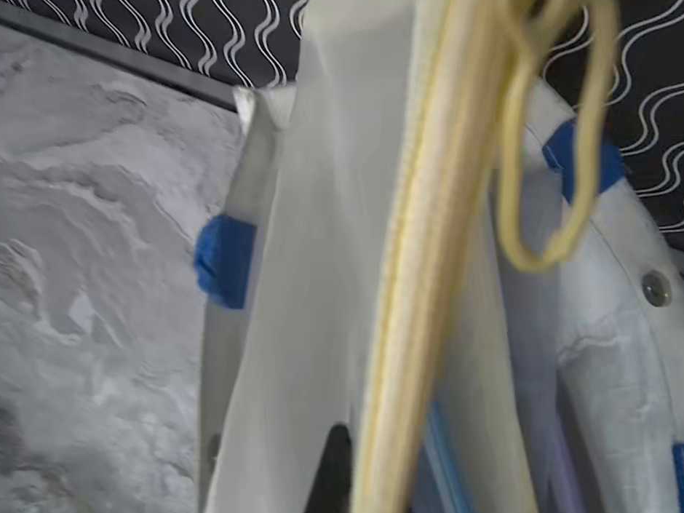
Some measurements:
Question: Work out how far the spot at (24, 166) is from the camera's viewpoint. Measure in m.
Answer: 0.491 m

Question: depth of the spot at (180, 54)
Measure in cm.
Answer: 52.2 cm

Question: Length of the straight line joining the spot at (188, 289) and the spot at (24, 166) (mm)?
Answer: 213 mm

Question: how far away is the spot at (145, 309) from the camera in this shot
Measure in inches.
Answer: 17.6 in

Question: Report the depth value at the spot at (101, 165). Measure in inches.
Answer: 19.3 in

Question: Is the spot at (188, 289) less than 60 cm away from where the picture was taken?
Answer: yes

